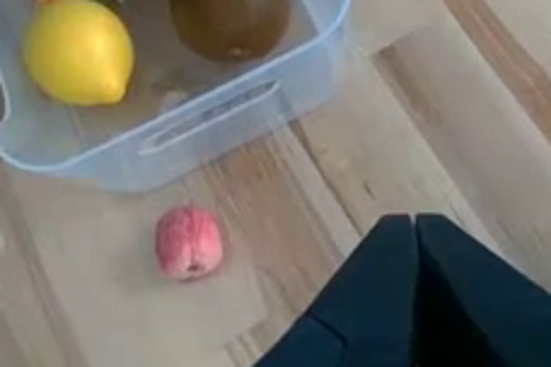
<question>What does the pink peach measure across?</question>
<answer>1.1 inches</answer>
